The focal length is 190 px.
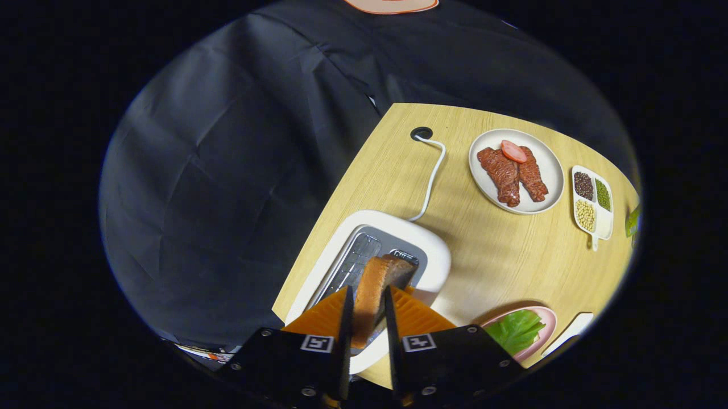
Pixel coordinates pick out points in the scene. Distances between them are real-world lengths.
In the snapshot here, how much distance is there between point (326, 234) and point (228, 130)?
0.540 meters

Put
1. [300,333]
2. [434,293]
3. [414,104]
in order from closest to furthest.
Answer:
[300,333] < [434,293] < [414,104]

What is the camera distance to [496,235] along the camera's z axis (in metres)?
0.262

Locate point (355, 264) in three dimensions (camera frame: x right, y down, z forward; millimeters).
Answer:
(-14, 62, 183)

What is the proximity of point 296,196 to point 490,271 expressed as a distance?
75.2cm

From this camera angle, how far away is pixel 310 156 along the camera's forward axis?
29.61 inches

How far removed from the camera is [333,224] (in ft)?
1.433

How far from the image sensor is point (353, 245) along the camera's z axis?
0.190 meters

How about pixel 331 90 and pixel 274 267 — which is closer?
pixel 331 90

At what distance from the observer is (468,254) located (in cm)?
27.4

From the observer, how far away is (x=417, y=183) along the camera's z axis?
37.5 centimetres

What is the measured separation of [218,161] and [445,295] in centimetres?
76.2

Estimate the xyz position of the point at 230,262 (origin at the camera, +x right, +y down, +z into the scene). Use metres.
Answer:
(-0.582, 0.243, 0.597)

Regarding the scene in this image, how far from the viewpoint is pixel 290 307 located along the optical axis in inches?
15.61

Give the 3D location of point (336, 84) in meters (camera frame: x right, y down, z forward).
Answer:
(-0.138, -0.609, 0.595)

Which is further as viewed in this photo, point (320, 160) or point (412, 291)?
point (320, 160)

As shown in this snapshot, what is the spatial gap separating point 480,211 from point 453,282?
0.489 feet

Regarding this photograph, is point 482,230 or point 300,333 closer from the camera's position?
point 300,333

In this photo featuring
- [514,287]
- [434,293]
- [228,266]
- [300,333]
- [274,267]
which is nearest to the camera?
[300,333]

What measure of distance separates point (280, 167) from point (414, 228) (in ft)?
2.208

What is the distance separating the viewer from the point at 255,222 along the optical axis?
2.121 feet

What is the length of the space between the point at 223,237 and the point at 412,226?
72.6cm

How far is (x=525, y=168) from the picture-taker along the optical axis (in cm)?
25.2
